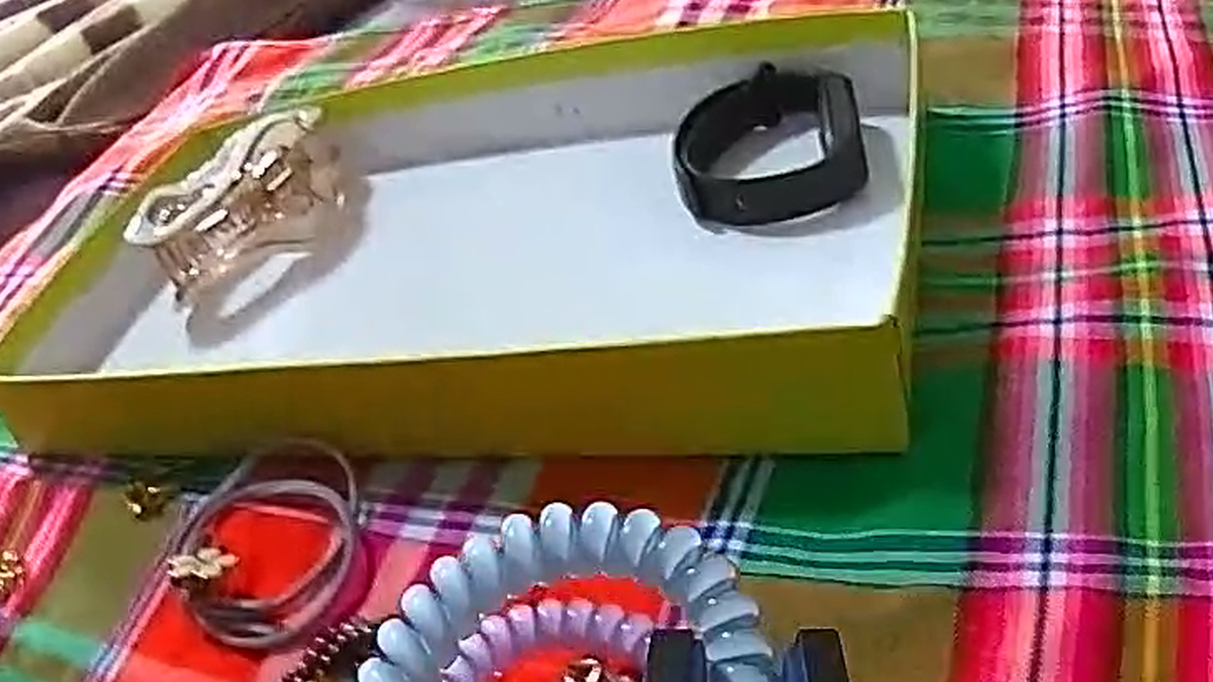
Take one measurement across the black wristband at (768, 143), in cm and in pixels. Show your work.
Actual size: about 5.4 cm
Edge pixels: (673, 159), (861, 129)
Size in pixels = sqrt((861 - 673)^2 + (159 - 129)^2) = 190 px
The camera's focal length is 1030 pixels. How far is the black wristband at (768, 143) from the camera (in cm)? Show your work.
Depth = focal length * actual size / size in pixels = 1030 * 5.4 / 190 = 29.3 cm
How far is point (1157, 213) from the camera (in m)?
0.242
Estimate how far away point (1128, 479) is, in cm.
18.7
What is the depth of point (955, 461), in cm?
20.0
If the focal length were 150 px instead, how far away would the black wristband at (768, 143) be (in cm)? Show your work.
Depth = focal length * actual size / size in pixels = 150 * 5.4 / 190 = 4.3 cm
